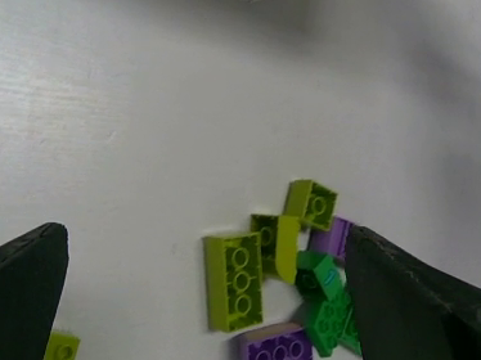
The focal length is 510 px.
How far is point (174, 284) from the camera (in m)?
0.333
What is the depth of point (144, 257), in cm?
32.1
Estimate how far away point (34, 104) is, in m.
0.282
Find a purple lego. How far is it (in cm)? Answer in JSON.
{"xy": [275, 351], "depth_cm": 35.8}
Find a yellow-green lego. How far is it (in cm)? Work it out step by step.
Location: (233, 257)
Opposite edges: (231, 235), (238, 329)
Apparent size = sqrt((238 - 231)^2 + (329 - 235)^2) = 94 px
Physical size ≈ 6.3 cm
Distance = focal length * physical size / apparent size = 510 * 6.3 / 94 = 34.2 cm
